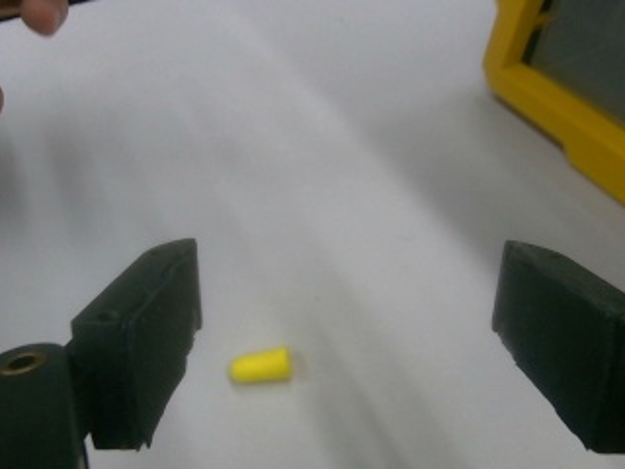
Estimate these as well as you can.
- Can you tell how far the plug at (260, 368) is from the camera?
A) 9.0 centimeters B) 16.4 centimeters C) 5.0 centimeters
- B
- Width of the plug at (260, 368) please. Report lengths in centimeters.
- 1.2 centimeters
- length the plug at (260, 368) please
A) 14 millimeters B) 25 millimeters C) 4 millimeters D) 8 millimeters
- B
